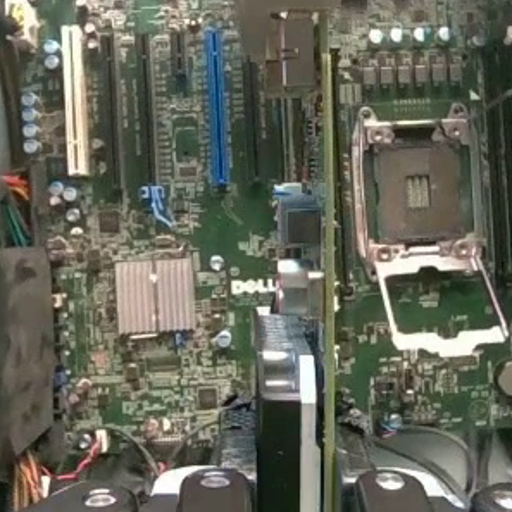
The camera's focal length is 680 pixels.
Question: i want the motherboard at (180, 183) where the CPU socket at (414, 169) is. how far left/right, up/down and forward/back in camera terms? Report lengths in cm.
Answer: 13.8 centimetres to the right / 0.8 centimetres up / 0.2 centimetres forward

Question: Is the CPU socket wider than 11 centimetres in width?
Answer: No

